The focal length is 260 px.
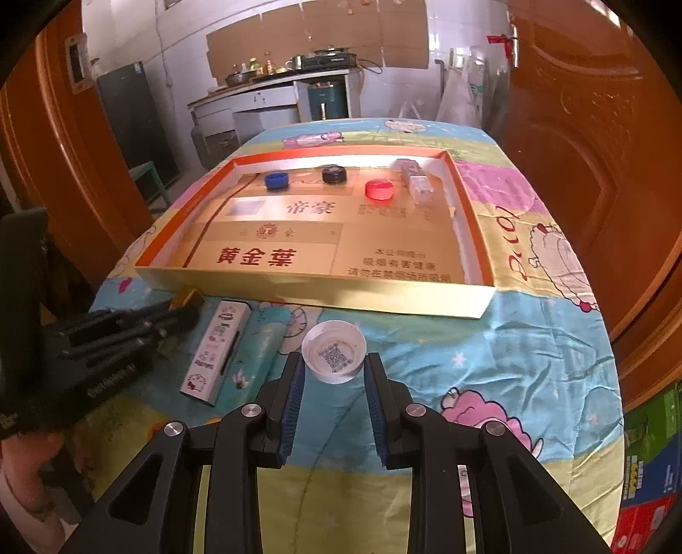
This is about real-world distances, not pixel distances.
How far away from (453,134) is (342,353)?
511 millimetres

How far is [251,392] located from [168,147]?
2.98m

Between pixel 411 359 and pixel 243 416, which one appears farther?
pixel 411 359

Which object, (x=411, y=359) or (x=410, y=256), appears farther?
(x=410, y=256)

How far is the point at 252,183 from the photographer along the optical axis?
0.33m

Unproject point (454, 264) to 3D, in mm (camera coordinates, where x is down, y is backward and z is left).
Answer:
(-22, -194, -94)

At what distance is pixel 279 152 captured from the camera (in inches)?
12.60

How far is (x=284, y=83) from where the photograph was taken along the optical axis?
1236mm

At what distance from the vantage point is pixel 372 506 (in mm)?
99

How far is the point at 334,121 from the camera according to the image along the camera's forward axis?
528mm

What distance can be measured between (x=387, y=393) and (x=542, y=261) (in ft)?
0.70

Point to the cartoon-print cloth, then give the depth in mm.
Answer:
[490, 341], 149 mm

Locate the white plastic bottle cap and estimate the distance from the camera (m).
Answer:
(334, 352), 0.124 m

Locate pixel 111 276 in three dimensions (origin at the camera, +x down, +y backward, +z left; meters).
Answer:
(-0.020, -0.245, 0.287)

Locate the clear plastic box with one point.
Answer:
(416, 183)

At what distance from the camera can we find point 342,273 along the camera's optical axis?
0.656ft

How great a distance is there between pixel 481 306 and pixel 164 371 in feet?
0.75

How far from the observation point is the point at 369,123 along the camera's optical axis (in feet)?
1.58

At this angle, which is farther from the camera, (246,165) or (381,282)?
(246,165)

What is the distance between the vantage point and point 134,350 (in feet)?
0.35
